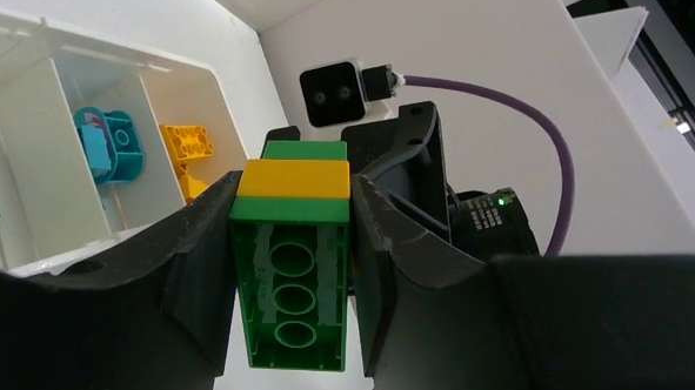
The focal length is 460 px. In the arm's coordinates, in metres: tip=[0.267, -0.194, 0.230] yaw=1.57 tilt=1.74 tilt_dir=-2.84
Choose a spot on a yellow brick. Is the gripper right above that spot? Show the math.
Yellow brick: at (267, 177)
Going straight down, the gripper lands at: (303, 182)
Gap right in the picture ≈ -0.014 m
Gap up in the picture ≈ -0.011 m
Picture right, in the arm's axes = (cos(yaw), sin(yaw)) = (cos(1.57), sin(1.57)) = (0.001, 1.000)
Picture up, in the arm's axes = (-sin(yaw), cos(yaw)) = (-1.000, 0.001)
Move = gap right × picture right + gap up × picture up = -0.014 × (0.001, 1.000) + (-0.011) × (-1.000, 0.001) = (0.011, -0.014) m
Target = tip + move = (0.267, -0.194) + (0.011, -0.014) = (0.278, -0.208) m
Distance to move = √(0.011² + (-0.014)²) = 0.018 m
Lined up (within 0.02 m)? 0.018 < 0.02, so yes
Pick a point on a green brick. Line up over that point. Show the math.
Green brick: at (278, 149)
Going straight down, the gripper lands at: (303, 182)
Gap right in the picture ≈ -0.007 m
Gap up in the picture ≈ 0.015 m
Picture right, in the arm's axes = (cos(yaw), sin(yaw)) = (cos(1.57), sin(1.57)) = (0.001, 1.000)
Picture up, in the arm's axes = (-sin(yaw), cos(yaw)) = (-1.000, 0.001)
Move = gap right × picture right + gap up × picture up = -0.007 × (0.001, 1.000) + 0.015 × (-1.000, 0.001) = (-0.015, -0.007) m
Target = tip + move = (0.267, -0.194) + (-0.015, -0.007) = (0.252, -0.201) m
Distance to move = √((-0.015)² + (-0.007)²) = 0.017 m
Lined up to begin with (within 0.02 m)? 0.017 < 0.02, so yes
